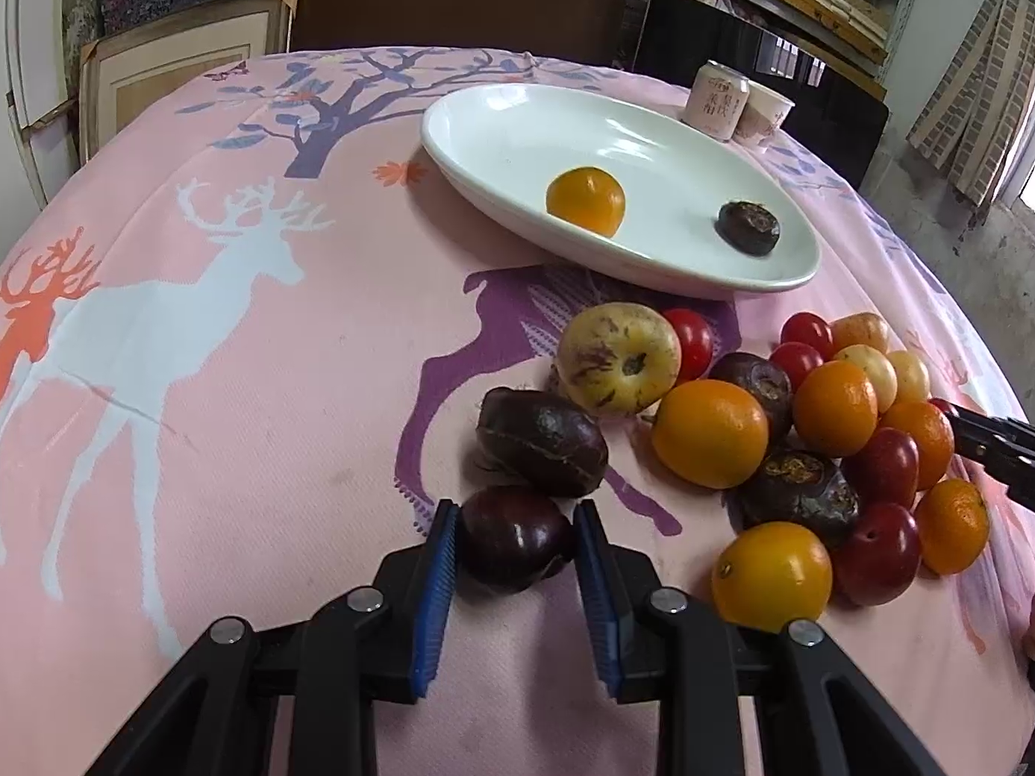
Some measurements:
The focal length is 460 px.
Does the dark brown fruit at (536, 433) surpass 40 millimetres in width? Nope.
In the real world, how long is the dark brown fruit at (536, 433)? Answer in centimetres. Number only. 3.9
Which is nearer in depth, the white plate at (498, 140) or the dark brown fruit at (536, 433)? dark brown fruit
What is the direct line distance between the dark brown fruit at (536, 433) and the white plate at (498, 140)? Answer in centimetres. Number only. 24.3
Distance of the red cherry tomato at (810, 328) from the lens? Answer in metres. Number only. 0.191
